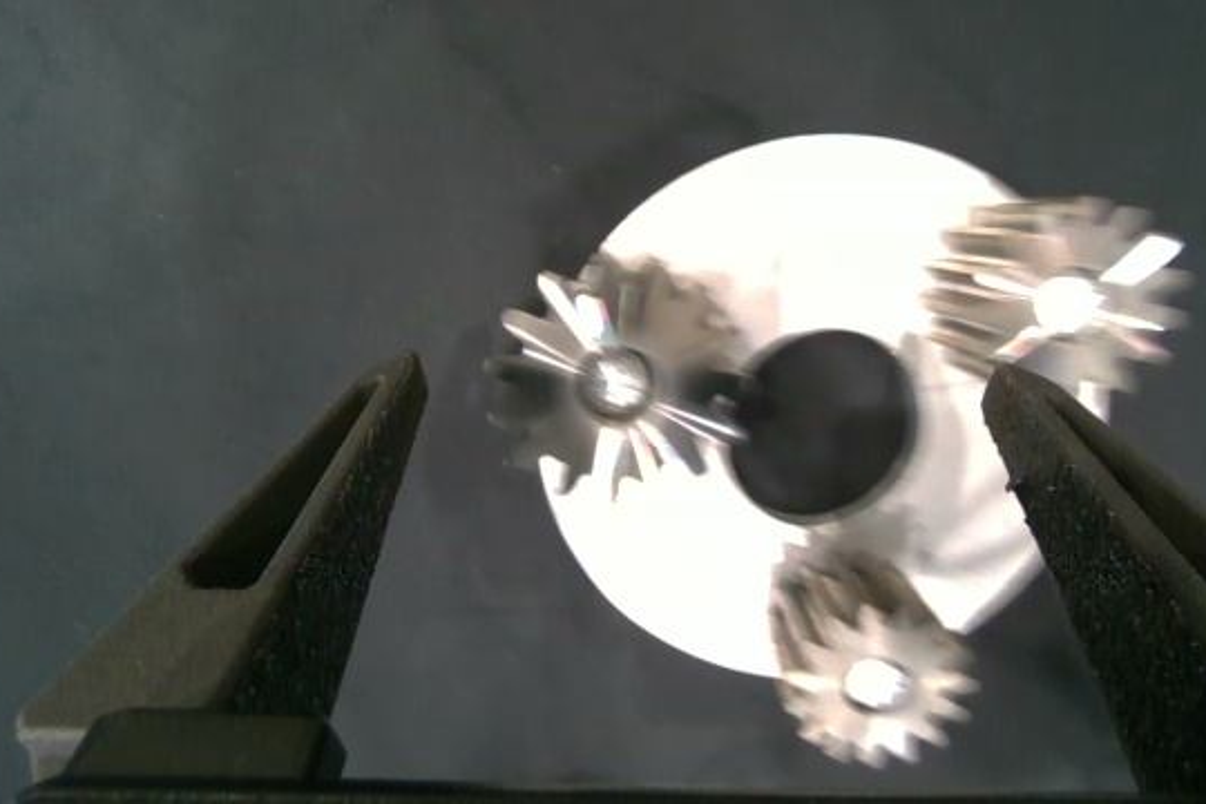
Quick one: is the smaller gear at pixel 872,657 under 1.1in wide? no
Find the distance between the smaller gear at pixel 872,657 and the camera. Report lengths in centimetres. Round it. about 17cm
